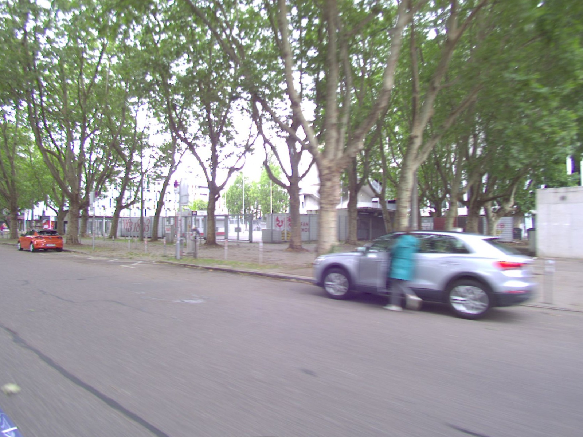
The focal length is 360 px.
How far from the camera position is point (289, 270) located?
13.6m

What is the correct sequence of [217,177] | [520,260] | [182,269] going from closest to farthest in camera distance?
[520,260]
[182,269]
[217,177]

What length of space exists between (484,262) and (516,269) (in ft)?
1.53

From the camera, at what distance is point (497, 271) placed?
6398 mm

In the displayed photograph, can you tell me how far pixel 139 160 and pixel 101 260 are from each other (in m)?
26.4

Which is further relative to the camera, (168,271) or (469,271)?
(168,271)

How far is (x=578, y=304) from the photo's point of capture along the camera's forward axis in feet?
28.6

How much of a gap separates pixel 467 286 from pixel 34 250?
2377cm

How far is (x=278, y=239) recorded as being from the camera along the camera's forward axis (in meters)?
31.2

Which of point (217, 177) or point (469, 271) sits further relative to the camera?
point (217, 177)

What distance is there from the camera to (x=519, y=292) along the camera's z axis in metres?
6.30

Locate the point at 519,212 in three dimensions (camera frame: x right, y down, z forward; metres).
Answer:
(24.43, -0.65, 40.79)

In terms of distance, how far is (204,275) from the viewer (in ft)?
40.5

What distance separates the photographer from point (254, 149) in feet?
116

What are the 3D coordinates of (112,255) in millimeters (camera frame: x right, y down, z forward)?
(-10446, 2093, 20584)

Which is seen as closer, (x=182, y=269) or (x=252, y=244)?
(x=182, y=269)

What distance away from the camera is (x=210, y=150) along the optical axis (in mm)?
31627

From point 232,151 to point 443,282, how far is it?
30.8 metres

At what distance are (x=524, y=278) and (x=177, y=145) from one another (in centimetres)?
3733

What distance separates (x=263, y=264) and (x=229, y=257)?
4.21 m

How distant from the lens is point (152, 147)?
4046cm

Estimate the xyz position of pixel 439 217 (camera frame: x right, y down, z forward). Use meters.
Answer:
(17.61, -0.06, 44.85)

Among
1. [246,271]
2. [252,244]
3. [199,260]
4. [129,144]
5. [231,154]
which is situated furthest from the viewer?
[129,144]
